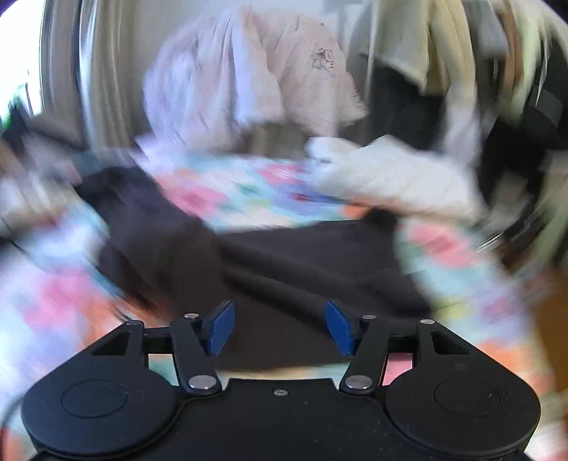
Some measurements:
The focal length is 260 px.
How far does the dark garment @ (302, 262) lie from the point of view of this shot, in inches?
=> 16.4 inches
Estimate the distance that separates the dark garment @ (302, 262) and the spot at (190, 350). I need it in inches.
=> 13.9 inches
Range to the spot at (302, 216), in inches?
=> 22.3 inches
In this photo, does the spot at (167, 187) lie less than 10 inches from the point the shot was taken from?
=> no
What distance separates the spot at (118, 346) from the camera, in inches?
=> 2.9 inches
Depth reading at the spot at (387, 293), in inches?
=> 13.5 inches
Is the spot at (320, 350) at a shallower depth than the spot at (304, 76)?
=> yes
how far away is the spot at (302, 216) from the spot at (320, 350)
I need it in inches.
=> 12.9 inches
